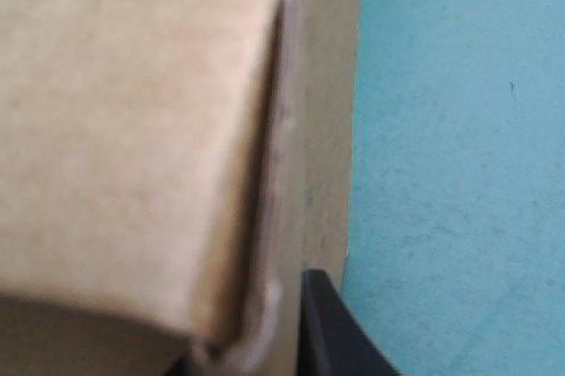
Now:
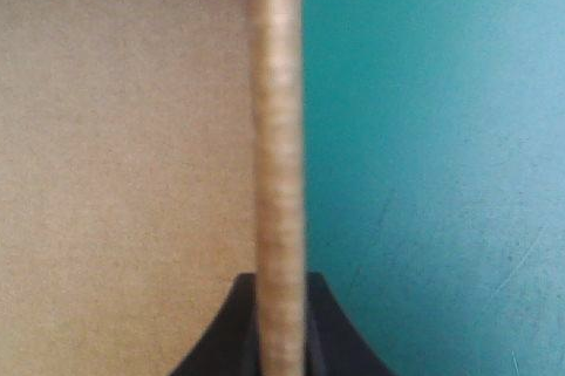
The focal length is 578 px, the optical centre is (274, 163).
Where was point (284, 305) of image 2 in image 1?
moved
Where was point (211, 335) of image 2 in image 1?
on the gripper
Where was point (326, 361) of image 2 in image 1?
on the gripper
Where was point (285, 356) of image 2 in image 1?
moved
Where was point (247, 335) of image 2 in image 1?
on the gripper
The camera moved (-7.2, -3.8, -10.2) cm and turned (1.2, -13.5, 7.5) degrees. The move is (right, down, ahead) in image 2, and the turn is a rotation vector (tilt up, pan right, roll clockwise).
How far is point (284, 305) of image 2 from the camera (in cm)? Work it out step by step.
In image 1: it moved, so can't triangulate
Depth ≈ 8.4 cm
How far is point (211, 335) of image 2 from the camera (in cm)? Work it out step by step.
In image 1: it moves with the camera, so can't triangulate
Depth ≈ 9.2 cm
